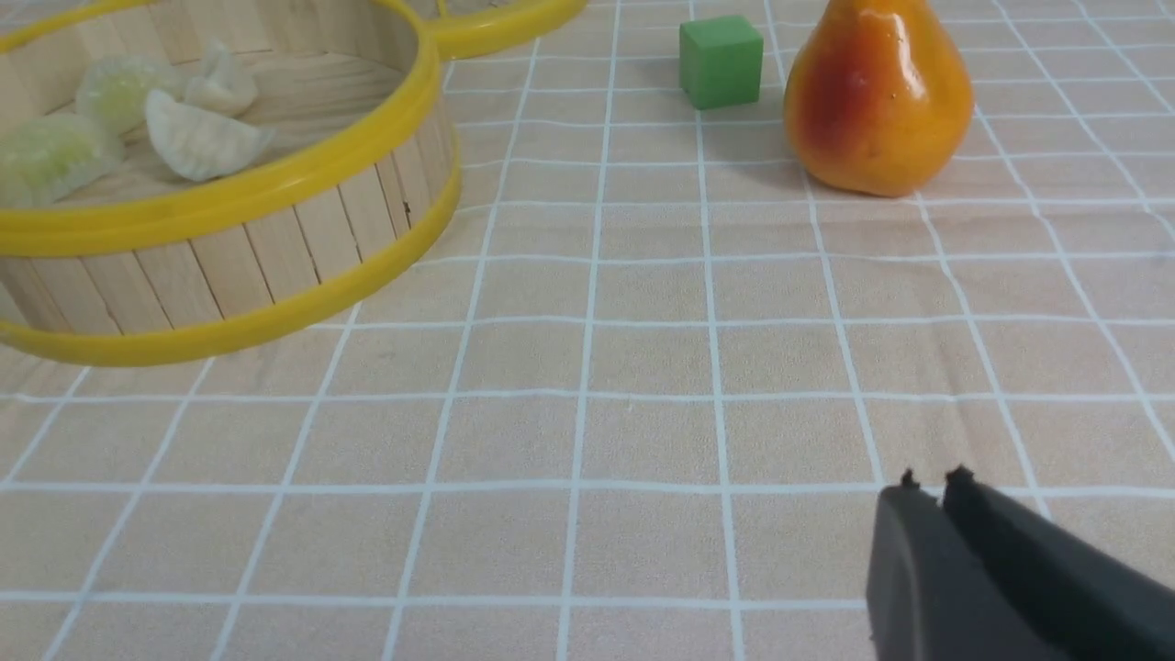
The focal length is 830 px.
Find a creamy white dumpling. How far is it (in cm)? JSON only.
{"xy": [206, 143], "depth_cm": 35.7}
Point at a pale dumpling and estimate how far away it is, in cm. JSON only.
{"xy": [124, 76], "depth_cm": 40.1}
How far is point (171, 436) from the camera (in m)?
0.296
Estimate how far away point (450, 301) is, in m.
0.342
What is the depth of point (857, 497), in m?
0.262
